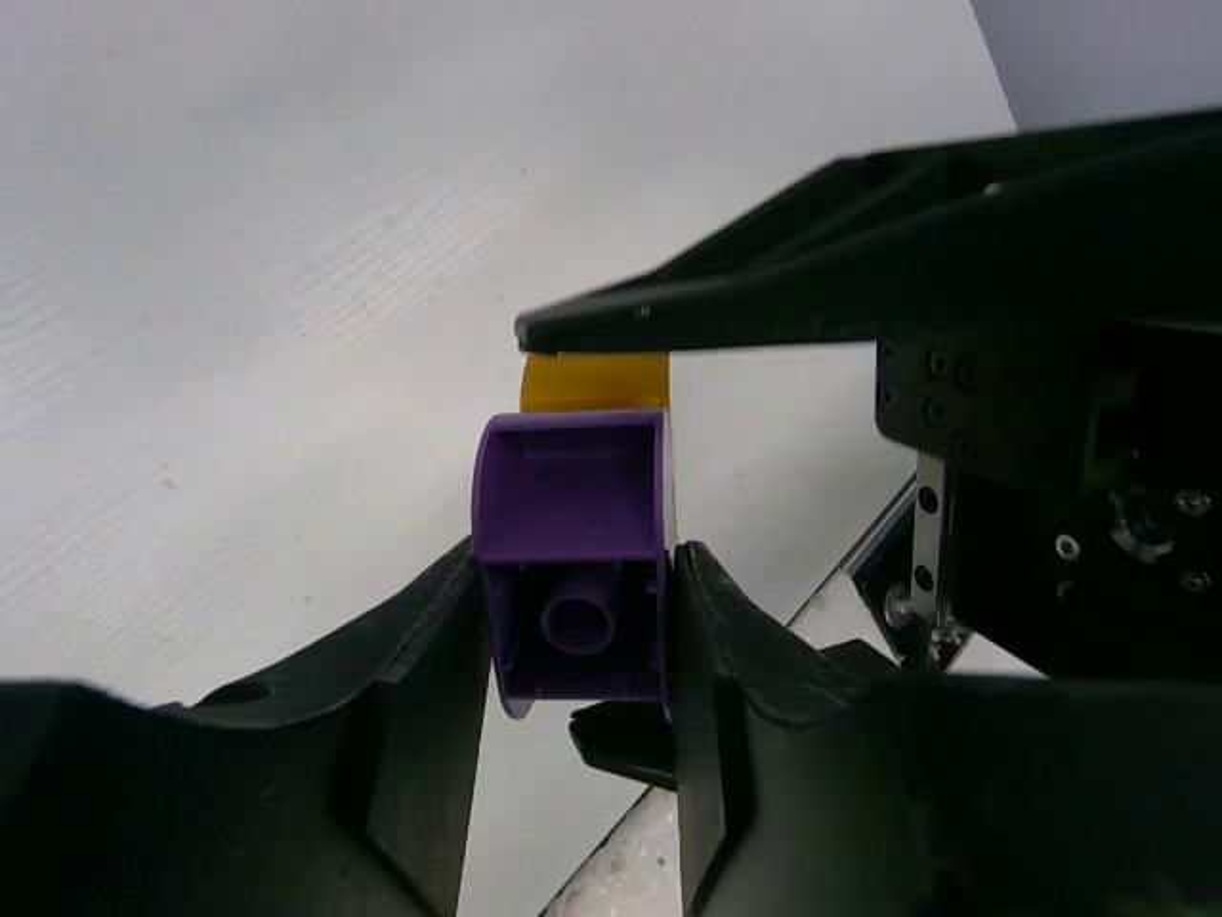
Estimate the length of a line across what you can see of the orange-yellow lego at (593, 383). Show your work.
Real size ≈ 3.1 cm
Opposite edges: (522, 383), (669, 383)
Apparent size = 669 - 522 = 147 px
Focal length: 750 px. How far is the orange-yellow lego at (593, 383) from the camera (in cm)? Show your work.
Depth = focal length * real size / apparent size = 750 * 3.1 / 147 = 15.8 cm
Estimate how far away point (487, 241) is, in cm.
33.8
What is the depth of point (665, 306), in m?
0.114
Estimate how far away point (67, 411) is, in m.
0.259
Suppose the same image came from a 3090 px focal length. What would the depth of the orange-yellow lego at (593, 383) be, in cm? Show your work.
Depth = focal length * real size / apparent size = 3090 * 3.1 / 147 = 65.2 cm
